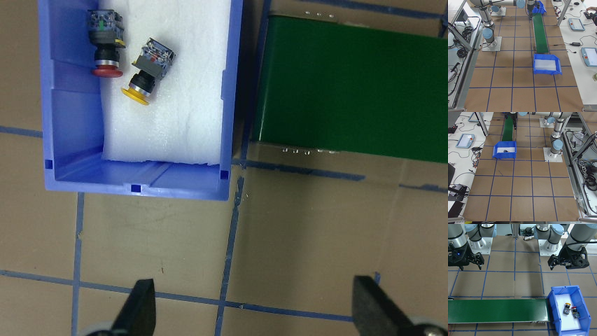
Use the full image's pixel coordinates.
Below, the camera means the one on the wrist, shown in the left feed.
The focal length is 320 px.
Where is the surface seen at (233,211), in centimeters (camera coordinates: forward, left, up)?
(50.3, -1.1, -6.5)

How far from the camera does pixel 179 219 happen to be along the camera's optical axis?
508 mm

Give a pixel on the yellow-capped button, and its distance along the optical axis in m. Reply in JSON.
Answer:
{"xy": [145, 69], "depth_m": 0.405}

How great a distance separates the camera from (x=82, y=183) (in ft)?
1.17

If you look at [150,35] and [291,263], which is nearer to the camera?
[150,35]

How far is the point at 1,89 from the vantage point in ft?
1.56

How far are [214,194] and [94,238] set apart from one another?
10.62 inches

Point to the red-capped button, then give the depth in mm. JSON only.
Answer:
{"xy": [107, 50], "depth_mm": 405}

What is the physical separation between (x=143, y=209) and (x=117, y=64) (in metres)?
0.22

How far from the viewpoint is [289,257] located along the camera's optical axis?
516mm

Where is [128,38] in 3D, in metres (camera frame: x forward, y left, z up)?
(0.428, 0.128, 0.172)

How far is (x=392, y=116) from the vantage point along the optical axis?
39.9 cm

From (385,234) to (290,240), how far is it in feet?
0.48

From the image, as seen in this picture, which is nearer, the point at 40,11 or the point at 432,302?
the point at 40,11

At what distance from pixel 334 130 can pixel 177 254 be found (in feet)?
1.00

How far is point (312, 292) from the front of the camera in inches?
20.76

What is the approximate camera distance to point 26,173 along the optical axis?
0.50 m

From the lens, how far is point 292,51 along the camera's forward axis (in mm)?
386

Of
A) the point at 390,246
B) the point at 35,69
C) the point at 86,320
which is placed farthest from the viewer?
the point at 86,320
